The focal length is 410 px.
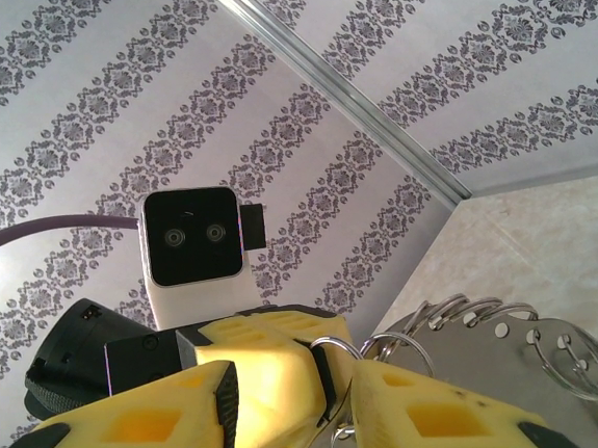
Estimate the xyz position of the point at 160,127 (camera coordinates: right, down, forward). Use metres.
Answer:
(-0.238, -0.166, 0.699)

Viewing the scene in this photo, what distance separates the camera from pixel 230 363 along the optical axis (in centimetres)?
8.9

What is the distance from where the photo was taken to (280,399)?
0.103 m

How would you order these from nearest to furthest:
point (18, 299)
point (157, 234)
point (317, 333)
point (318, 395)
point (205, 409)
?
point (205, 409), point (318, 395), point (317, 333), point (157, 234), point (18, 299)

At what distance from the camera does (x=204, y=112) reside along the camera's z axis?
720 millimetres

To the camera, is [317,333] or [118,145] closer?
[317,333]

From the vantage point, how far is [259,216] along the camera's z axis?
0.660 ft

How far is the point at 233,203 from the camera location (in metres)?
0.189

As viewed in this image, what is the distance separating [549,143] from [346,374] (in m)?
0.601

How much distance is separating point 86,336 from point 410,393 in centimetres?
19.9

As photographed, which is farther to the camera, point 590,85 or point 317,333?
point 590,85

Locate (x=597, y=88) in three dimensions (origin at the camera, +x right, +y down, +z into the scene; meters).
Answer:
(0.339, -0.154, 0.466)

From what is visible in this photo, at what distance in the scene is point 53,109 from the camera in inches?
25.85

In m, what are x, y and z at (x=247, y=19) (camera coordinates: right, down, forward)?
(-0.095, -0.372, 0.740)

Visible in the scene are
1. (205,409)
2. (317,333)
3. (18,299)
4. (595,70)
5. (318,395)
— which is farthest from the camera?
(18,299)

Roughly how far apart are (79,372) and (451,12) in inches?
21.42

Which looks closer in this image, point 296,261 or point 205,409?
point 205,409

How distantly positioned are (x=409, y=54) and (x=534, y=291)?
0.373m

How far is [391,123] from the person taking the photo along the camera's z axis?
777mm

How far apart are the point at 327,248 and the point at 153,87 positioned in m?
0.418

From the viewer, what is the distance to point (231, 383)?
0.290ft

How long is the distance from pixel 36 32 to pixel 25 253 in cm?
35.9

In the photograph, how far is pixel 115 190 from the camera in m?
0.675
